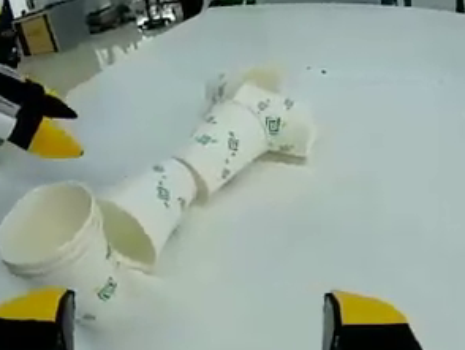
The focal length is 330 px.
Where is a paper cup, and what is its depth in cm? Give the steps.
Position in the image: (143, 209)
Opposite edges: (113, 188), (176, 226)
Apparent size = √((176 - 113)² + (226 - 188)²) = 74 px
Physical size ≈ 5.8 cm
Distance = focal length · physical size / apparent size = 330 · 5.8 / 74 = 25.9 cm
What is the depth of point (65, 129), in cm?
53.3
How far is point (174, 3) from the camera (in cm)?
475.3
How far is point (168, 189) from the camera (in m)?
0.271
